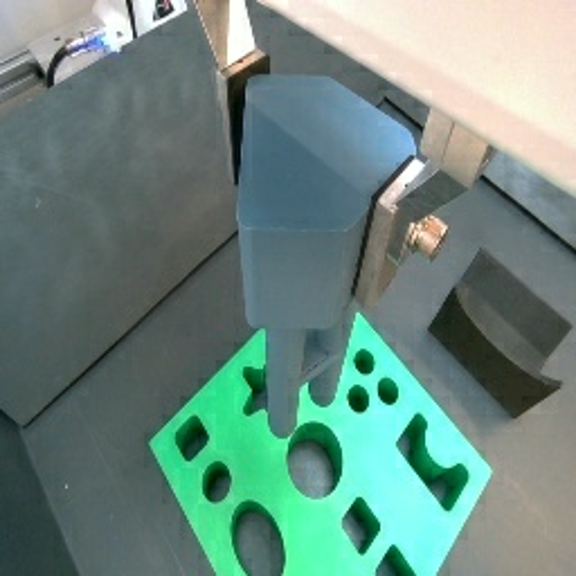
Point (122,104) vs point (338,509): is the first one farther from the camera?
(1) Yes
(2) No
1
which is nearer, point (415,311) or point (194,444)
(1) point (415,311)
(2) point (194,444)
2
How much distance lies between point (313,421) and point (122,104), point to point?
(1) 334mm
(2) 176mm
1
